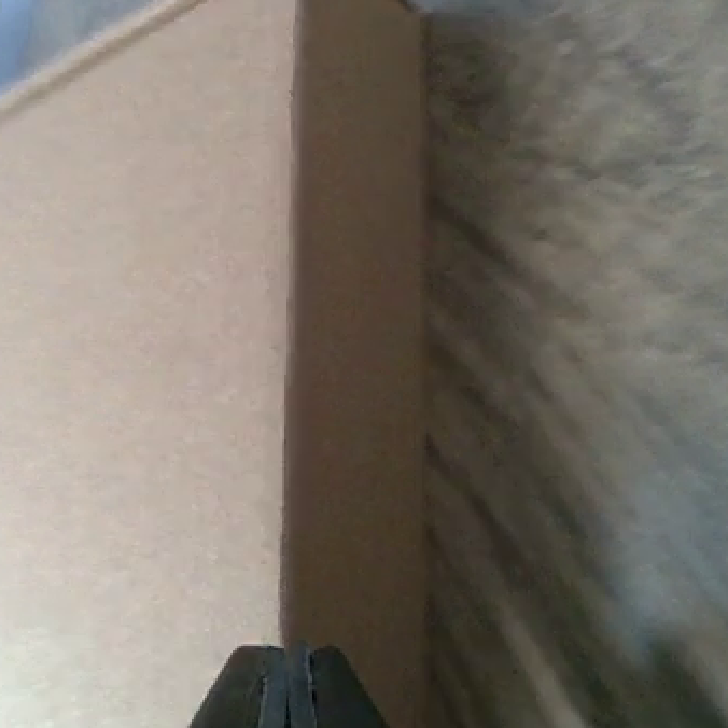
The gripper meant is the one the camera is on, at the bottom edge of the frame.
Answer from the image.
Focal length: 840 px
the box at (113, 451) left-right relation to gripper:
left
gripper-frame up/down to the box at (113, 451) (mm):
4 up
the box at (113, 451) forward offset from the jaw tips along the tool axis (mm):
49
